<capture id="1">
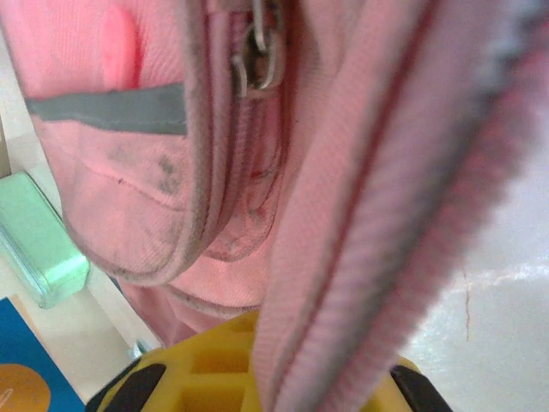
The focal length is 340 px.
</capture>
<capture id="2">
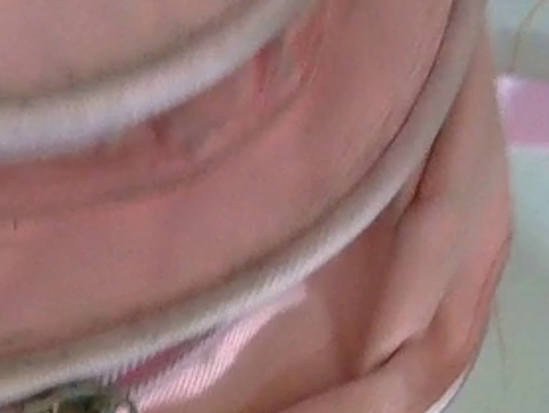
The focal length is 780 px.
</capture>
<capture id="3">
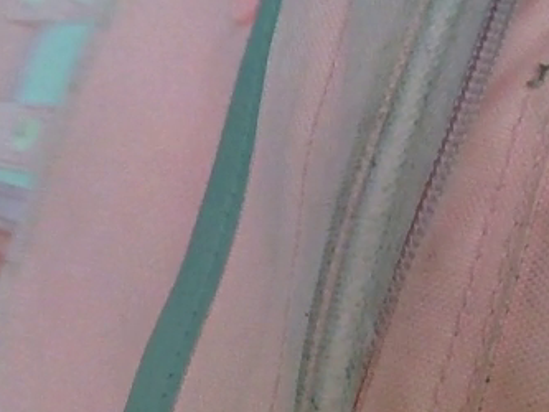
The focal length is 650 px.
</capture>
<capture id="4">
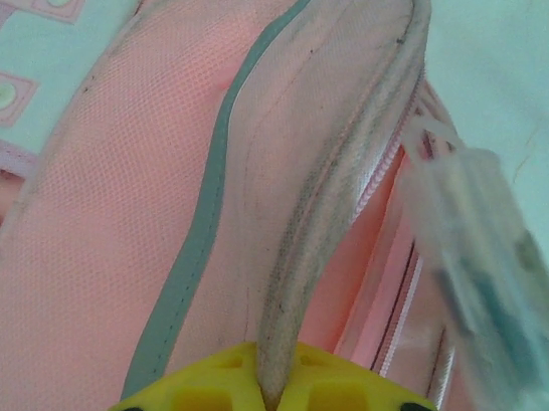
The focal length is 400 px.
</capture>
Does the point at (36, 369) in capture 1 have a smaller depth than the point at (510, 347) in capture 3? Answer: nope
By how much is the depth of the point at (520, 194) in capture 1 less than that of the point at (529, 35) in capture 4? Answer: 269 millimetres
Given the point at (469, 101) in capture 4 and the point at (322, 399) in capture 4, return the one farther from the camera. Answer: the point at (469, 101) in capture 4
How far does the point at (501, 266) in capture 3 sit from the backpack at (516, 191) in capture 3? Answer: 12 millimetres
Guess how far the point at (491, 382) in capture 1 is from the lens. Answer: 161 millimetres
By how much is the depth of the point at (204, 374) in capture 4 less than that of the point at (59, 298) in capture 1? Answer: 616 millimetres
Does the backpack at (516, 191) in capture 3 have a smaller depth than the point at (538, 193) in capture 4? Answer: yep
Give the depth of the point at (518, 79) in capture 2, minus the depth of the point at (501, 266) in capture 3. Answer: 187 millimetres
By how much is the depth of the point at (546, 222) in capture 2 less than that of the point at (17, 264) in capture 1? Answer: 291 millimetres
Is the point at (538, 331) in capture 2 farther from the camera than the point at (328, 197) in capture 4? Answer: yep
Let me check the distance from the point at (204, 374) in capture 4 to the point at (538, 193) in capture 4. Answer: 346 millimetres
